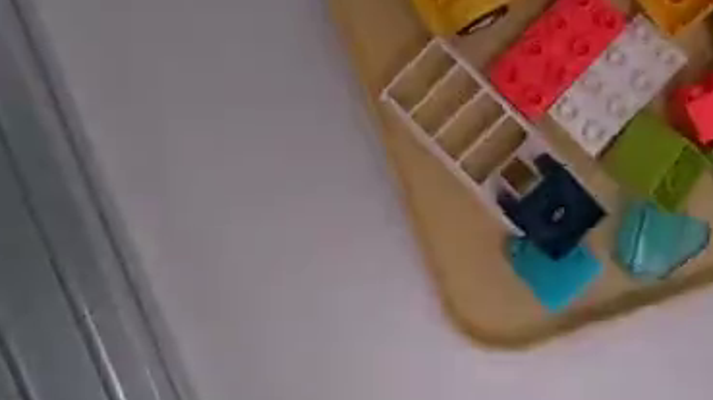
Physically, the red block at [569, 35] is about 6 cm in length.
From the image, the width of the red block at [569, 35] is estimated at 3 cm.
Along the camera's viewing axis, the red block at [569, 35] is 35 cm out.
